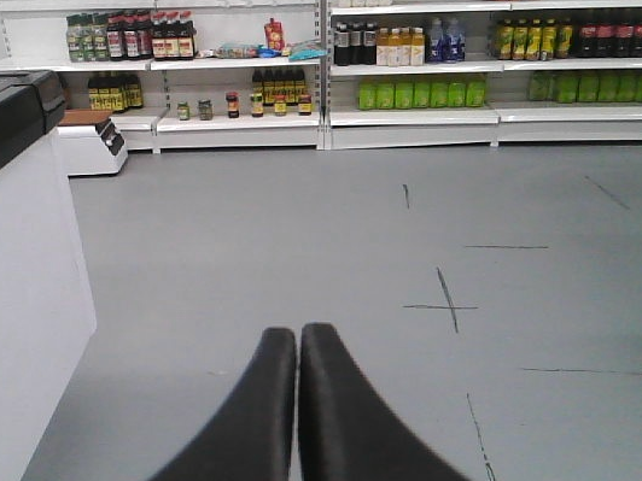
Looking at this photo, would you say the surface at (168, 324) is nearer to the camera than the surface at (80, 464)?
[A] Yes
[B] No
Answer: [B]
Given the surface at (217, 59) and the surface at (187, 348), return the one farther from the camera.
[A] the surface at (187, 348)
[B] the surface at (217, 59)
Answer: [B]
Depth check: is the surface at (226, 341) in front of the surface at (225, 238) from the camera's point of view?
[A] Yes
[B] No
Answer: [A]
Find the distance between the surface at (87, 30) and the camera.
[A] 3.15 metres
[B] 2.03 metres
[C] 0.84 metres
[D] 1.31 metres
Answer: [A]
